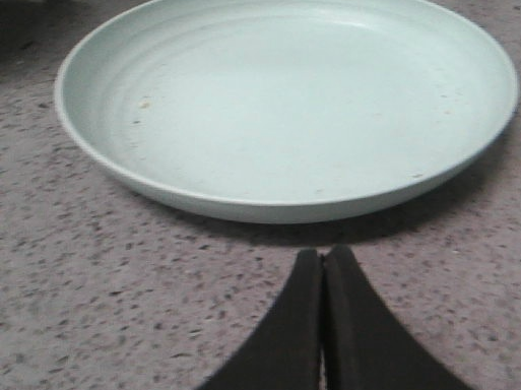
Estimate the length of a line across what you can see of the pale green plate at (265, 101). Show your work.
True size ≈ 18.2 cm
Edge pixels: (56, 102), (516, 102)
Size in pixels = 516 − 56 = 460 px
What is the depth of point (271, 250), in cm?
17.6
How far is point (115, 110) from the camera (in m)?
0.231
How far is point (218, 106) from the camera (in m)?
0.243
